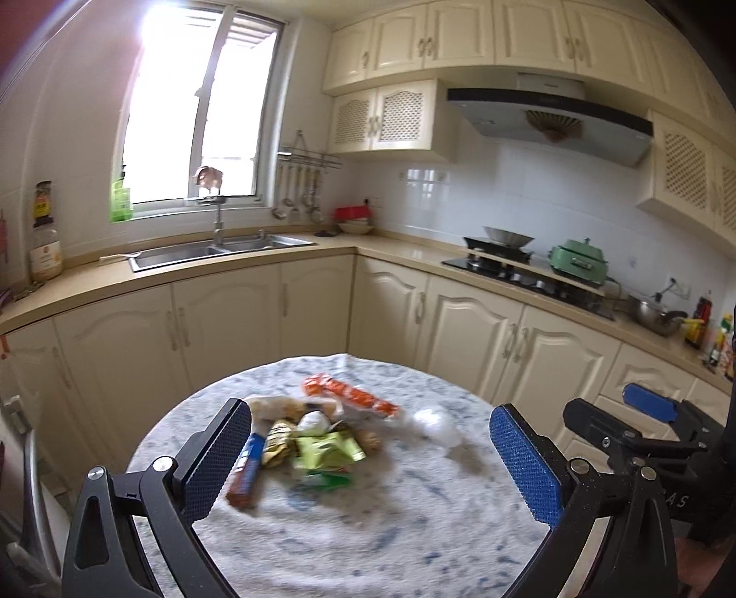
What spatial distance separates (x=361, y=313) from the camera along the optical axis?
4.838 feet

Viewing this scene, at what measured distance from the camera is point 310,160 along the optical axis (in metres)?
1.573

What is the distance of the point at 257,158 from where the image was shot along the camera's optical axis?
1419 millimetres

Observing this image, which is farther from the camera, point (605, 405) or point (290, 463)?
point (605, 405)

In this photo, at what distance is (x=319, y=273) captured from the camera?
1240 millimetres

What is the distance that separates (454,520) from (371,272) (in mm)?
1222

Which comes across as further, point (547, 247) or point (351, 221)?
point (351, 221)

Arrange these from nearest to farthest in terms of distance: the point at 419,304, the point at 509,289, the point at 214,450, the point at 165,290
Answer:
the point at 214,450, the point at 165,290, the point at 509,289, the point at 419,304

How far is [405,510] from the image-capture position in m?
0.247

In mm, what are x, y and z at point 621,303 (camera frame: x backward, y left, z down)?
(-963, -1117, -105)

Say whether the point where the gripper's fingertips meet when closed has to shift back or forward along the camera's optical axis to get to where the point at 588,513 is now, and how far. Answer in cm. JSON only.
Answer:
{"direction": "back", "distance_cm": 8.5}

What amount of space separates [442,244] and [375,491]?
1567mm

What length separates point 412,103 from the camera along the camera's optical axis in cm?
122.3

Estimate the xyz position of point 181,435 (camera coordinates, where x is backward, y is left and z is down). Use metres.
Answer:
(-0.284, 0.233, 0.133)

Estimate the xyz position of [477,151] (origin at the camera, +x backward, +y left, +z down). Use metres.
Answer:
(-1.359, -0.587, -0.985)

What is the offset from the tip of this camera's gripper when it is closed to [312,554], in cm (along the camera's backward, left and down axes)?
(-5.9, 5.1, 15.9)

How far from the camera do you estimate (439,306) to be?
1213mm

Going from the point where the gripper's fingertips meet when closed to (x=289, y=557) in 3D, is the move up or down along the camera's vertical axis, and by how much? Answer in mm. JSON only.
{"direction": "down", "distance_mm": 160}

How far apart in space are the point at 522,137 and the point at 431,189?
0.642 metres

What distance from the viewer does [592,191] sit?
3.419 feet

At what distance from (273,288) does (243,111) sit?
3.814ft

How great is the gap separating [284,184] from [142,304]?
1.134 m

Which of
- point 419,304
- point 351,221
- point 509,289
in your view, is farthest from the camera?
point 351,221

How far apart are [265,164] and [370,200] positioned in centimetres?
75.3

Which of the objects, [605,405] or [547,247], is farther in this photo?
[547,247]

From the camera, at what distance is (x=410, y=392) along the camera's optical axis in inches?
17.25

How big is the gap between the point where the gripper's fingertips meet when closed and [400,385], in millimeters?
334
